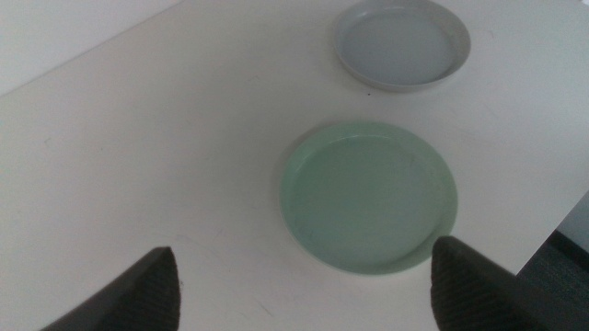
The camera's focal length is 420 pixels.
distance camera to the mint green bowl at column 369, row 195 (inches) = 19
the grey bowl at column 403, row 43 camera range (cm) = 64
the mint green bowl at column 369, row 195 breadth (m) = 0.20
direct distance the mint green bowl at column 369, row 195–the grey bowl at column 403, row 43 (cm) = 29
